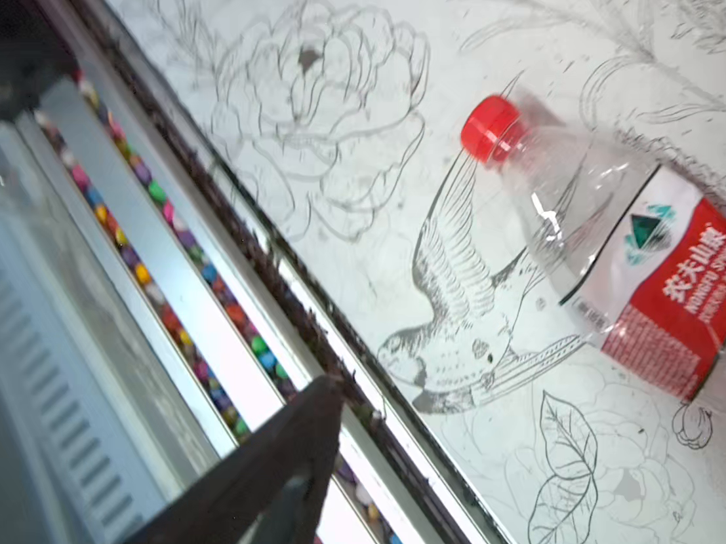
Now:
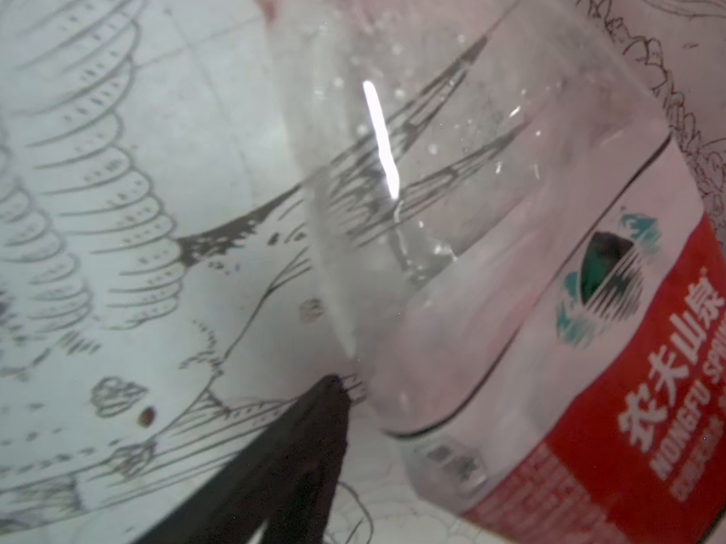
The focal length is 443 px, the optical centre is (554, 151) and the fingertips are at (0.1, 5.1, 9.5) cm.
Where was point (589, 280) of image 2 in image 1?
[640, 238]
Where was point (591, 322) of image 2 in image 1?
[644, 254]
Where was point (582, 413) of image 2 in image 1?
[643, 289]
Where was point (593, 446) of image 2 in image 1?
[652, 302]
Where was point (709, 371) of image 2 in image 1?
[716, 266]
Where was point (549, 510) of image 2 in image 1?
[639, 334]
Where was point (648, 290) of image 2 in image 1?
[675, 238]
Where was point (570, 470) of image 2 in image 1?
[643, 313]
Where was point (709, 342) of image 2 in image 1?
[716, 255]
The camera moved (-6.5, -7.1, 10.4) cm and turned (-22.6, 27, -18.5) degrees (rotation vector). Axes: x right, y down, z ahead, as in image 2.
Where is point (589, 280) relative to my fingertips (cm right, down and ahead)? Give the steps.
Same point in image 1: (640, 238)
Lens distortion: small
Without the rotation = (640, 238) rotated by (22.6, -27, 18.5) degrees = (424, 49)
Disparity in y = 49 - 280 = -231 px
Pixels from centre = 49 - 151 = -102 px
Depth = (focal length * move down - pixels from centre * move ahead) / disparity = (443 * (-7.1) - (-102) * 10.4) / (-231) = (-3145.3 - (-1060.8)) / (-231) = -2084.5 / (-231) = 9.0 cm
Right of the camera = (x - centre x) * depth / focal length = (589 - 554) * 9.0 / 443 = 0.7 cm
Down from the camera = (y - centre y) * depth / focal length = (280 - 151) * 9.0 / 443 = 2.6 cm
Offset = (right, down, depth) - fingertips = (0.7, 2.6, 9.0) - (0.1, 5.1, 9.5) = (0.6, -2.5, -0.5) cm
Would closing now pinch that exact spot? no
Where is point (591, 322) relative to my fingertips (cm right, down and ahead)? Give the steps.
Same point in image 1: (644, 254)
Lens distortion: small
Without the rotation = (644, 254) rotated by (22.6, -27, 18.5) degrees = (423, 65)
Disparity in y = 65 - 322 = -257 px
Pixels from centre = 65 - 151 = -86 px
Depth = (focal length * move down - pixels from centre * move ahead) / disparity = (443 * (-7.1) - (-86) * 10.4) / (-257) = (-3145.3 - (-894.4)) / (-257) = -2250.9 / (-257) = 8.8 cm
Right of the camera: about 0.7 cm
Down from the camera: about 3.2 cm
Offset = (right, down, depth) - fingertips = (0.7, 3.2, 8.8) - (0.1, 5.1, 9.5) = (0.6, -1.9, -0.7) cm
Would closing now pinch that exact spot? no
